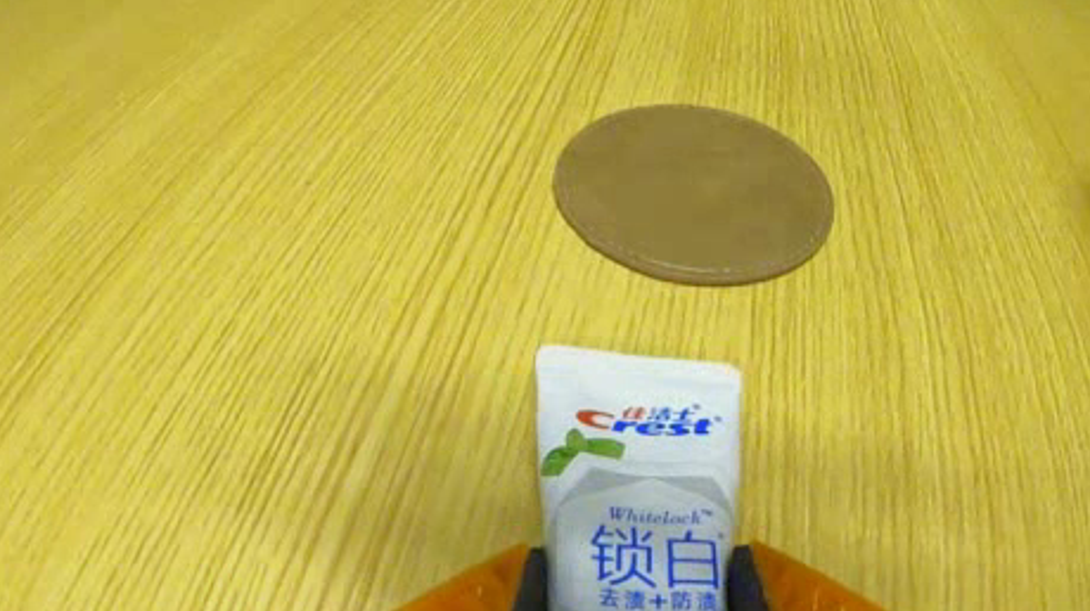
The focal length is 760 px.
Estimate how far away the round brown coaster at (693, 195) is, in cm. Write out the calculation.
Real size ≈ 10.7 cm
Edge pixels: (554, 167), (833, 223)
Size in the image = √((833 − 554)² + (223 − 167)²) = 285 px
Distance = focal length × real size ÷ size in the image = 760 × 10.7 ÷ 285 = 28.5 cm
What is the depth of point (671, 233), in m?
0.260
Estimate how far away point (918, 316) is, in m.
0.245
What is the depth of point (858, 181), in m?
0.299
